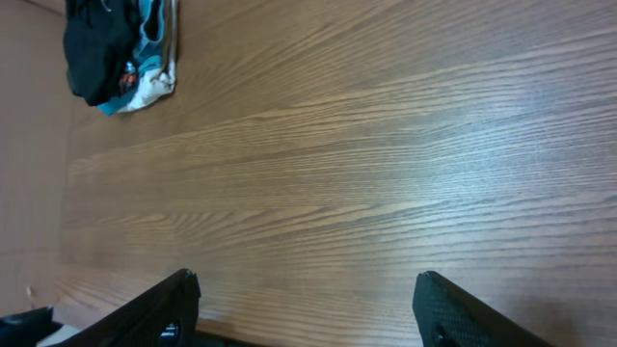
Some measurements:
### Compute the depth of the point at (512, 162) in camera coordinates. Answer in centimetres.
33.5

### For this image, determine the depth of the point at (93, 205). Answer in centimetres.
78.1

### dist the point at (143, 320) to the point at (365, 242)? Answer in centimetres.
36.6

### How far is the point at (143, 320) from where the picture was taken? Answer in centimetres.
6.5

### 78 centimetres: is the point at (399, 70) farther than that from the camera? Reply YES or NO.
NO

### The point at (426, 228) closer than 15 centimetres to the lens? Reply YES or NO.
NO

